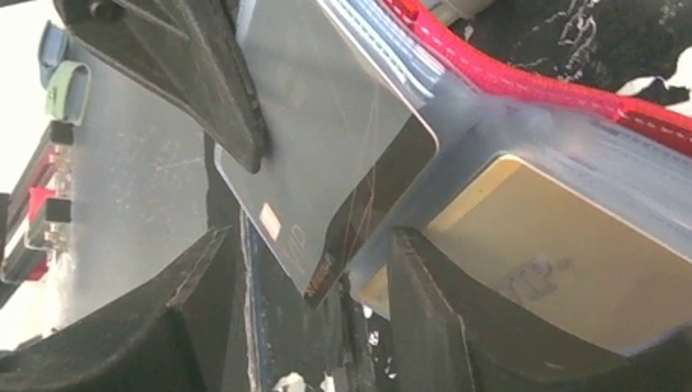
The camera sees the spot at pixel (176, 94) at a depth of 179 millimeters.
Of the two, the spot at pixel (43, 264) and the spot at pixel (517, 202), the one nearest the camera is the spot at pixel (517, 202).
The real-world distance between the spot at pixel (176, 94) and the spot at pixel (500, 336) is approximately 126 millimeters.
